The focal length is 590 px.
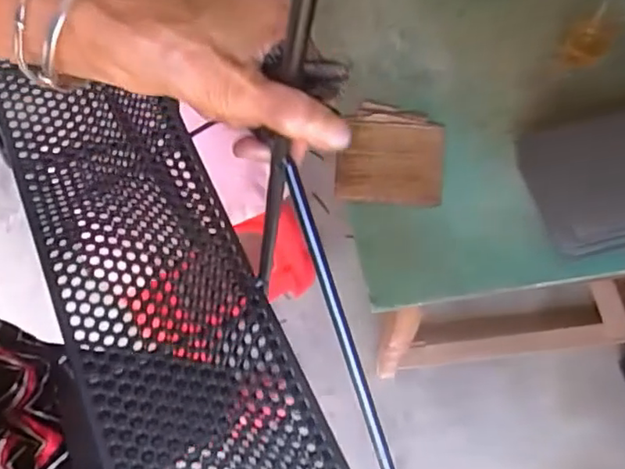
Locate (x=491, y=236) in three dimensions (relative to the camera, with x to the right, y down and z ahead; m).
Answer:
(0.223, 0.002, 0.750)

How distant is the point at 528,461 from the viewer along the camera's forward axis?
1.205 metres

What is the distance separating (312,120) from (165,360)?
0.232 metres

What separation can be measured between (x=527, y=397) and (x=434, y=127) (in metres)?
0.710

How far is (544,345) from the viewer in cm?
118.9

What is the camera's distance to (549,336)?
1187mm

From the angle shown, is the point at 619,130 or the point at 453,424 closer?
the point at 619,130

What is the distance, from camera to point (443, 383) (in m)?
1.234

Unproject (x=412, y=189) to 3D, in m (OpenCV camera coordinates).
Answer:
(0.127, -0.057, 0.763)

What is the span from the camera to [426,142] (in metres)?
0.787

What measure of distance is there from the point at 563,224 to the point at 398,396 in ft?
1.988

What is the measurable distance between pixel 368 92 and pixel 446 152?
0.140 metres

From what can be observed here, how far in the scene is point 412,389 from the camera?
1218mm

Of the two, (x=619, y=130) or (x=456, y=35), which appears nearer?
(x=619, y=130)

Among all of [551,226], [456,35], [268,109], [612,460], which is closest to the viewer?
[268,109]

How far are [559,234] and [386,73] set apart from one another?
32.9cm

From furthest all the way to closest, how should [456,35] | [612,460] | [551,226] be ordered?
[612,460] > [456,35] > [551,226]

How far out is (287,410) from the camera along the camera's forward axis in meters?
0.414

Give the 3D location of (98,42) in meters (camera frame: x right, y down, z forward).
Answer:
(-0.103, -0.092, 0.281)

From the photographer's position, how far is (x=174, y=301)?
1.455ft

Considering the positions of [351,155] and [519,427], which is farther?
[519,427]

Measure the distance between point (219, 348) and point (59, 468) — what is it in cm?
15.2

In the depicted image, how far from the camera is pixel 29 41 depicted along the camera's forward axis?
291 millimetres
